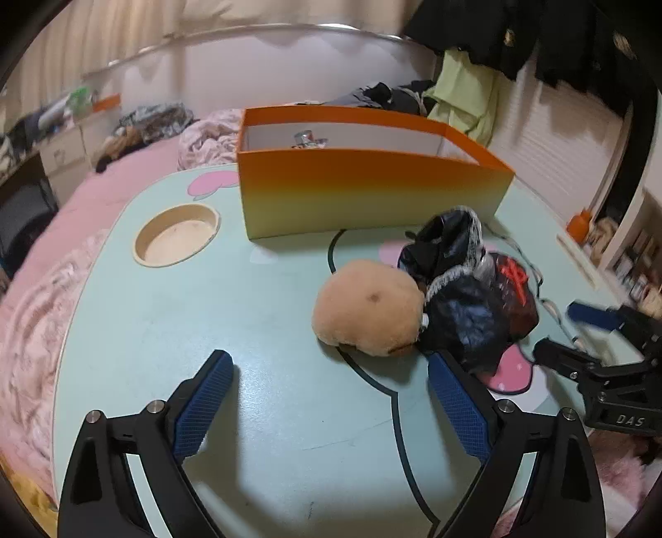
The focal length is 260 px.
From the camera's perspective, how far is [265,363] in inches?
4.63

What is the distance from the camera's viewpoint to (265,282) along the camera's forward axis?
151 mm

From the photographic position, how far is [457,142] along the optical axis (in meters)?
0.241

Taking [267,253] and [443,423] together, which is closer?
[443,423]

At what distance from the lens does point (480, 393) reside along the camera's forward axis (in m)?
0.072

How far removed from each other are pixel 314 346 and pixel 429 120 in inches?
11.11

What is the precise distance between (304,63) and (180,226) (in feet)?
4.351

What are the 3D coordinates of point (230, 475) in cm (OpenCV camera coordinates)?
(-4.3, 8.2, 7.9)

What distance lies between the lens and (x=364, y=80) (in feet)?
3.509

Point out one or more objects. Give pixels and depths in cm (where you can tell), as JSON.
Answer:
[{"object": "crumpled black lace-trimmed cloth", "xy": [454, 289]}, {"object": "open orange box", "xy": [372, 198], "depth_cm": 16.9}, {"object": "tan plush ball", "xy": [367, 306], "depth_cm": 10.6}, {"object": "mint cartoon table", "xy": [207, 315], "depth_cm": 13.1}]

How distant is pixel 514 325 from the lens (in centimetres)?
12.4

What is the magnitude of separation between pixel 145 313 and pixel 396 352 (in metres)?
0.144

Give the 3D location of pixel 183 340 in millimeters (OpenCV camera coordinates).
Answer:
(-80, 32, 119)

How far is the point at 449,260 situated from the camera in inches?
4.56

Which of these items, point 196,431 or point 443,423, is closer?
point 196,431

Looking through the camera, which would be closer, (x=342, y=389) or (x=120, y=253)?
(x=342, y=389)

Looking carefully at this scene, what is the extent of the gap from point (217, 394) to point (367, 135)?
272mm

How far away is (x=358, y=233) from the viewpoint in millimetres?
189
